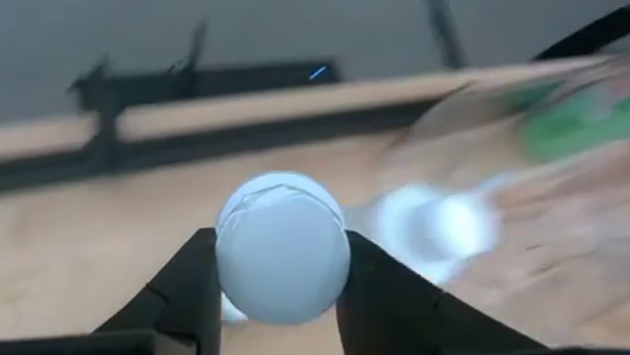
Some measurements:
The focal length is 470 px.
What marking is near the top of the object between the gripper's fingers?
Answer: A thin, curved, uneven line.
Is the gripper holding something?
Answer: Yes, it is.
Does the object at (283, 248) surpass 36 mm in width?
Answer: No.
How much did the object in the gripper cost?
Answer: Can't tell from the photo.
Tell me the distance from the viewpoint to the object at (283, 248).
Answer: 89 mm.
